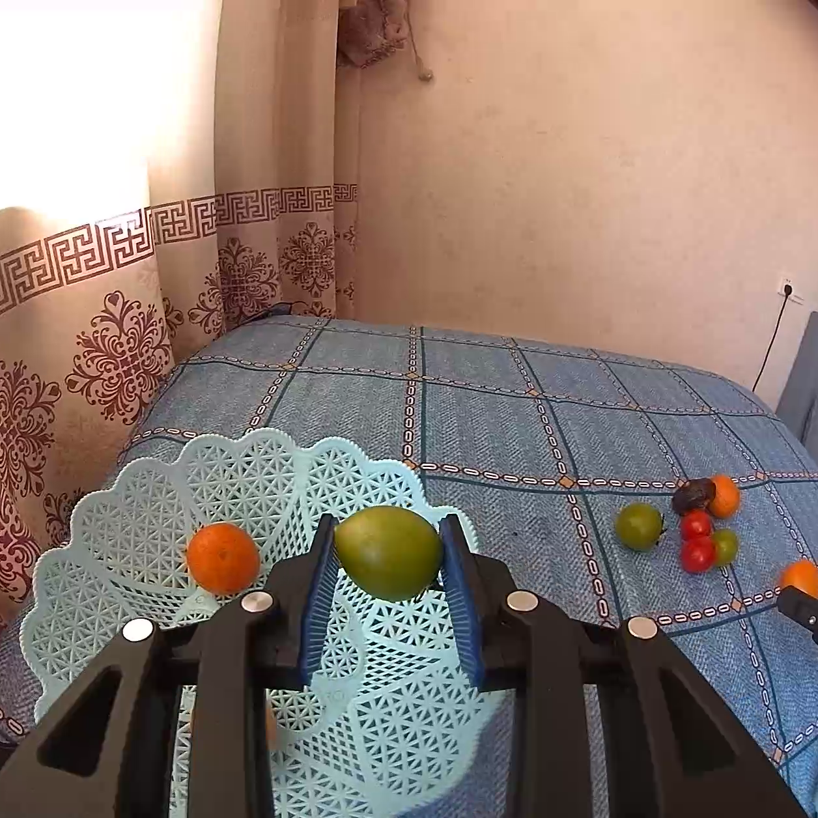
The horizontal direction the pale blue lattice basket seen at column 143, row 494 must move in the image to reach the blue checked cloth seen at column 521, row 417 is right.
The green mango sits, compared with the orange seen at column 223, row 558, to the right in the photo.
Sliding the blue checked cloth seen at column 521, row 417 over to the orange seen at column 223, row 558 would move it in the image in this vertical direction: down.
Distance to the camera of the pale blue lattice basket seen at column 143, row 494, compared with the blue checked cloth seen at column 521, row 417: closer.
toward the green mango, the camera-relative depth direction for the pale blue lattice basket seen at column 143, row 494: closer
